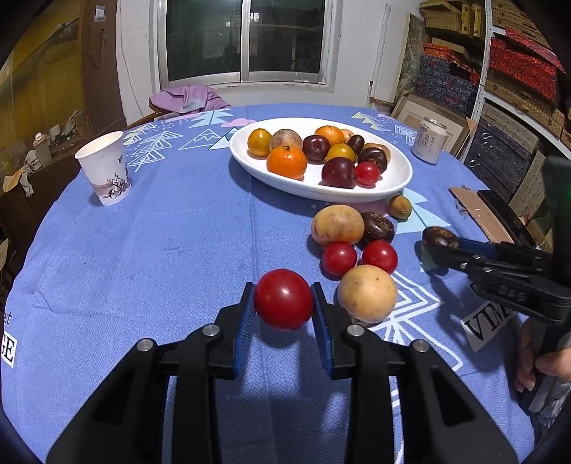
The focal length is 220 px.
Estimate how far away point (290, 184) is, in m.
0.201
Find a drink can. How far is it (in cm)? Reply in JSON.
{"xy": [431, 136], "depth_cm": 33.1}
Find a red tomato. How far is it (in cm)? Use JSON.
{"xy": [282, 295], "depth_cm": 10.2}
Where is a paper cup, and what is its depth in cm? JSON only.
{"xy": [102, 158], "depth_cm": 18.2}
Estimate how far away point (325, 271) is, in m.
0.178
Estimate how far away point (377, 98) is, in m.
1.270
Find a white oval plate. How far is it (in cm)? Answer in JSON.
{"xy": [397, 174], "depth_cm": 27.0}
